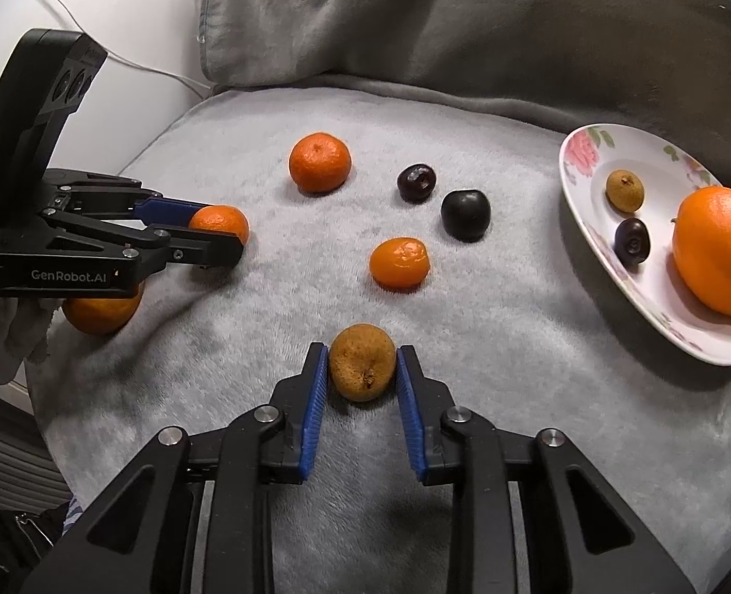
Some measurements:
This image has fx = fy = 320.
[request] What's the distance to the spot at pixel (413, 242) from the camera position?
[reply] Approx. 143 mm
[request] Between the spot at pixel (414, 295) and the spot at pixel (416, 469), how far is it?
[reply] Approx. 86 mm
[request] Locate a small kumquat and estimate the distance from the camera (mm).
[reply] (398, 263), 140 mm
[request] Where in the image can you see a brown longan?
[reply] (362, 368)
